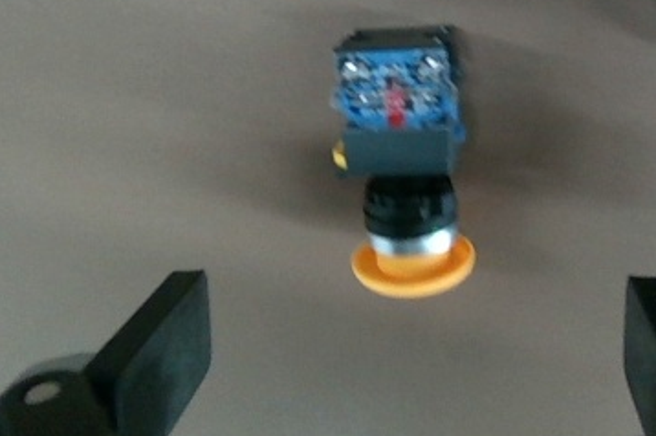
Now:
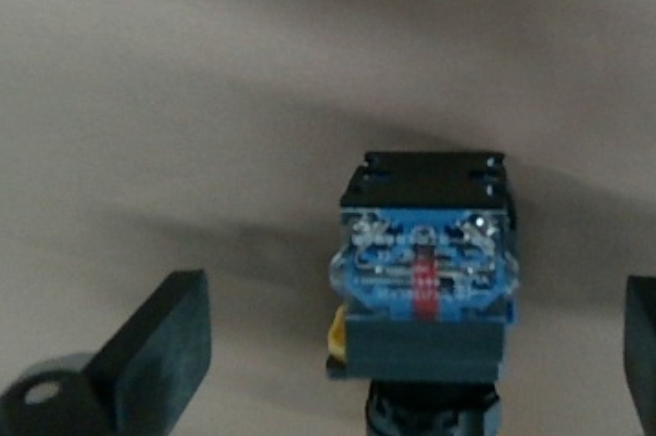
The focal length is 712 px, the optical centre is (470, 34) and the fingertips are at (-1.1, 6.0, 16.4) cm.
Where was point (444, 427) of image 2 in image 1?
[414, 207]
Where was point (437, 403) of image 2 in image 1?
[408, 191]
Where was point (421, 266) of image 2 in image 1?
[391, 91]
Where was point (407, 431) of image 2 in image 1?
[390, 211]
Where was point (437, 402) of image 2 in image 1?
[408, 189]
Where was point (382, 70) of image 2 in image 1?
out of view
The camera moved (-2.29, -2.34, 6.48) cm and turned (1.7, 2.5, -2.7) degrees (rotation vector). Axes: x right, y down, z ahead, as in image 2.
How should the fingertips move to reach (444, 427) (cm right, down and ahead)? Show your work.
Same point in image 1: (414, 207)
Lens distortion: small
Corrected for the turn = (414, 207) rotated by (-1.7, -2.5, 2.7) degrees = (373, 227)
Parallax in y = 227 − 427 = -200 px
Pixels from centre = 227 − 34 = 193 px
Depth = (focal length × move down − pixels from centre × move ahead) / parallax = (712 × (-2.34) − 193 × 6.48) / (-200) = (-1666.08 − 1250.64) / (-200) = -2916.72 / (-200) = 14.6 cm
Right of the camera = (x − centre x) × depth / focal length = (444 − 470) × 14.6 / 712 = -0.5 cm
Down from the camera = (y − centre y) × depth / focal length = (427 − 34) × 14.6 / 712 = 8.1 cm
Offset = (right, down, depth) − fingertips = (-0.5, 8.1, 14.6) − (-1.1, 6.0, 16.4) = (0.6, 2.1, -1.8) cm
Between the fingers? no
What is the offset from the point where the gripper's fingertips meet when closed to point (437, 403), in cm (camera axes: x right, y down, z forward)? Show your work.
Same point in image 1: (408, 191)
Lens distortion: small
Corrected for the turn = (408, 191) rotated by (-1.7, -2.5, 2.7) degrees = (368, 210)
Parallax in y = 210 − 403 = -193 px
Pixels from centre = 210 − 34 = 176 px
Depth = (focal length × move down − pixels from centre × move ahead) / parallax = (712 × (-2.34) − 176 × 6.48) / (-193) = (-1666.08 − 1140.48) / (-193) = -2806.56 / (-193) = 14.5 cm
Right of the camera = (x − centre x) × depth / focal length = (437 − 470) × 14.5 / 712 = -0.7 cm
Down from the camera = (y − centre y) × depth / focal length = (403 − 34) × 14.5 / 712 = 7.5 cm
Offset = (right, down, depth) − fingertips = (-0.7, 7.5, 14.5) − (-1.1, 6.0, 16.4) = (0.4, 1.5, -1.9) cm
Between the fingers? maybe
